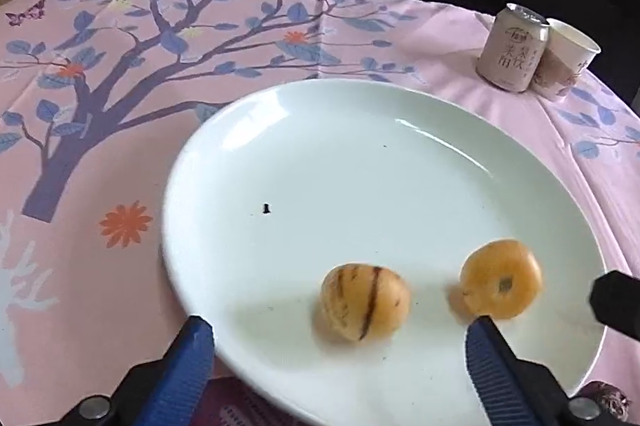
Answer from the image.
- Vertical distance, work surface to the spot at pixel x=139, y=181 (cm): 0.0
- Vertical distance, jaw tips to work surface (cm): 7.0
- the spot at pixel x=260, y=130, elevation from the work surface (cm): 2.2
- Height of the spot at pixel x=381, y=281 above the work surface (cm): 4.2
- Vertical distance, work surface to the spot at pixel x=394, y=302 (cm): 3.8
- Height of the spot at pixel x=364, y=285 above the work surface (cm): 4.0
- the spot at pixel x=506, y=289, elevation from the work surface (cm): 2.8
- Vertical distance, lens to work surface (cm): 18.8
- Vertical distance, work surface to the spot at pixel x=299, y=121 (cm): 1.9
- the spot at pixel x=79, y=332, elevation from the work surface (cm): 0.0
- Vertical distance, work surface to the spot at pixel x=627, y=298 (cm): 10.7
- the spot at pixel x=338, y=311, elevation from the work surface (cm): 3.0
